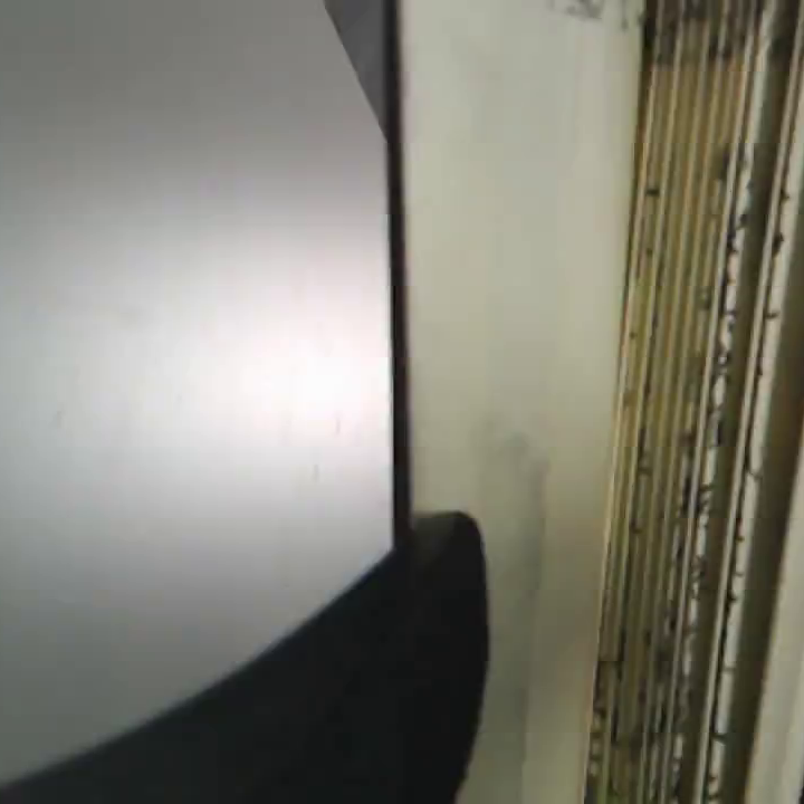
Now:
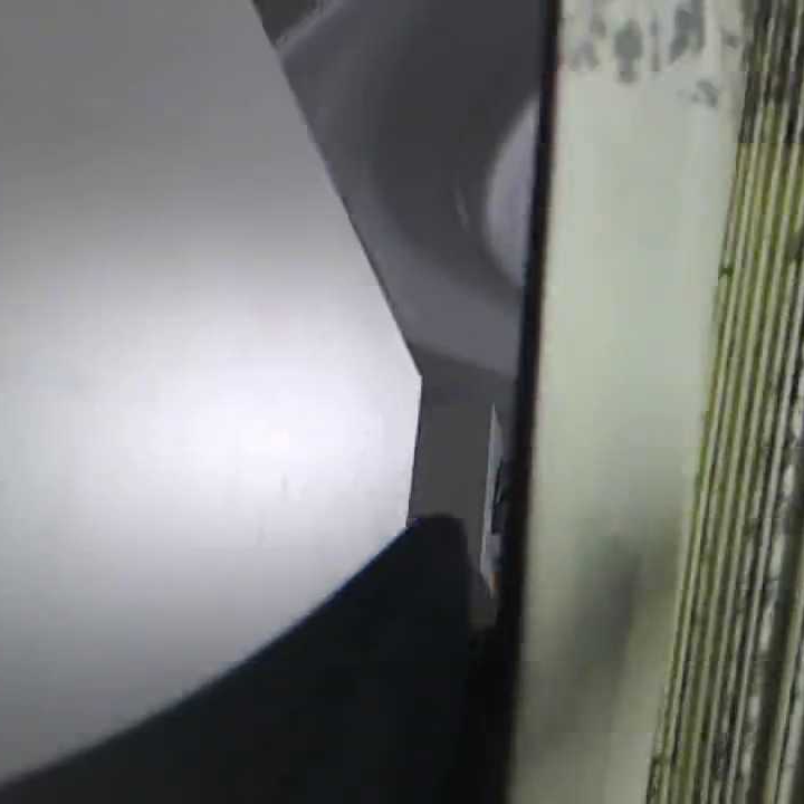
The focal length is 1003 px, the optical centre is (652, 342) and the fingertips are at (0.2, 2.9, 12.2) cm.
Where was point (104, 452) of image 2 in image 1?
[160, 379]
